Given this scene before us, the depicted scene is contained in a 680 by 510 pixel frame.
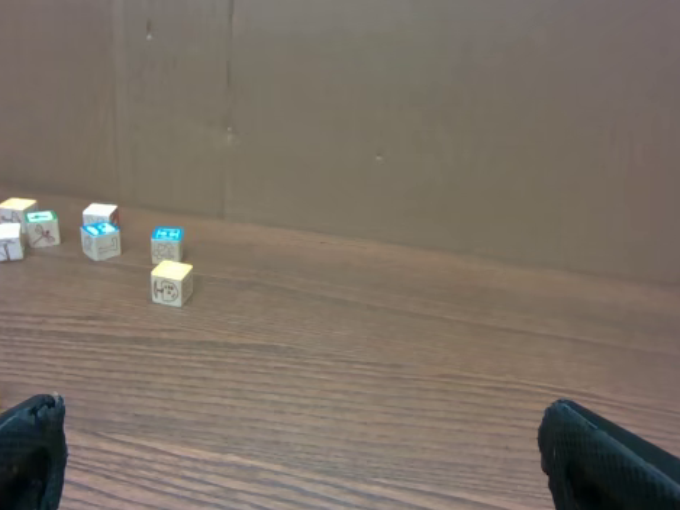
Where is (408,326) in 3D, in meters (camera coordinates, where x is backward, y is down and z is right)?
(-0.464, 0.070, 0.066)

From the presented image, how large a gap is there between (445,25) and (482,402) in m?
0.394

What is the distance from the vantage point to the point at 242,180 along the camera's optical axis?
0.613 metres

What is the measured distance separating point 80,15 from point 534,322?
627 millimetres

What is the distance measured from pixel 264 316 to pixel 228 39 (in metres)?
0.329

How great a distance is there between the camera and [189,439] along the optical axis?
30.6 centimetres

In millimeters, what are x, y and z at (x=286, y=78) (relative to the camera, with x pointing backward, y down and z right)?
(-553, -209, -64)

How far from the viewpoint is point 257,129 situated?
1.910ft

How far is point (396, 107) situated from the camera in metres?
0.559

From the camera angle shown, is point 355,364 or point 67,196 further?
point 67,196

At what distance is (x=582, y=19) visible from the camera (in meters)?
0.507

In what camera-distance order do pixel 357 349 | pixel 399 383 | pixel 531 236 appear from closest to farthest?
pixel 399 383 → pixel 357 349 → pixel 531 236

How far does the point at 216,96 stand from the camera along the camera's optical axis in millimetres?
568

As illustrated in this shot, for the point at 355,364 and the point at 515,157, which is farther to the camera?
the point at 515,157

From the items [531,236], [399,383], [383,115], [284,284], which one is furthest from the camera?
[531,236]

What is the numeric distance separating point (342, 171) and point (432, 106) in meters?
0.132

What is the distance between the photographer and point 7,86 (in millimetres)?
587

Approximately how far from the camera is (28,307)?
15.89 inches

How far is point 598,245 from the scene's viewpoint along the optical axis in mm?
619

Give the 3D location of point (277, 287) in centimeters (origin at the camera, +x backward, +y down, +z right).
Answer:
(-49.5, 3.4, -6.6)

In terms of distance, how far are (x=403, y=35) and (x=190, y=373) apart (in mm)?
419

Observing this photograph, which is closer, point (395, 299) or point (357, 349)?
point (357, 349)

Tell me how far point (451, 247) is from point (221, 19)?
1.307 ft
